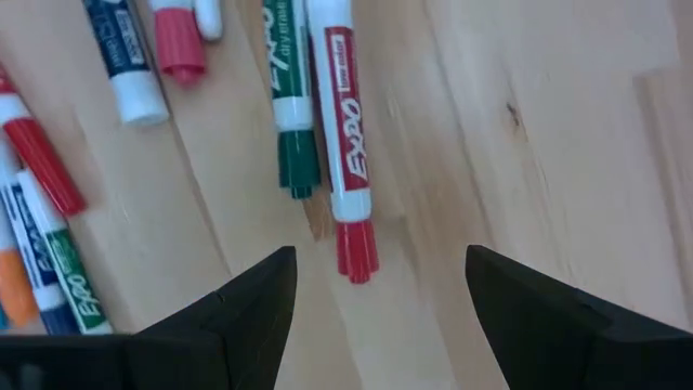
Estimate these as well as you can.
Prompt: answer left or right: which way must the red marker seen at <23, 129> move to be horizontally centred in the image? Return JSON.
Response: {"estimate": "right"}

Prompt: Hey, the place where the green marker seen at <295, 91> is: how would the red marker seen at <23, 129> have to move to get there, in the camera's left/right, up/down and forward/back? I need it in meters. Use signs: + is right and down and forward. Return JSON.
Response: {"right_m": 0.122, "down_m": -0.012, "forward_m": -0.014}

